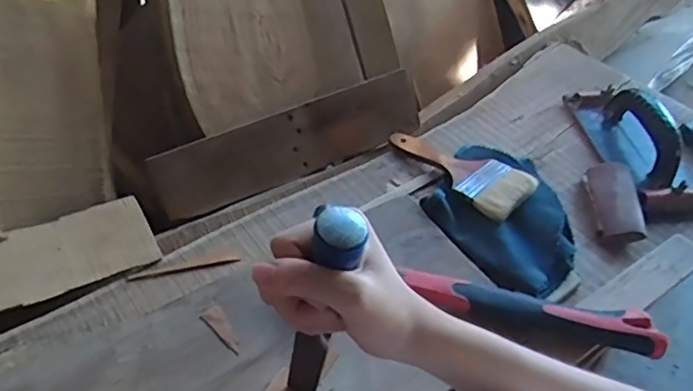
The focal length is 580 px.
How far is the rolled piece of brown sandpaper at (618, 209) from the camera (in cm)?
64.9
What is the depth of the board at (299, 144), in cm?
71.5
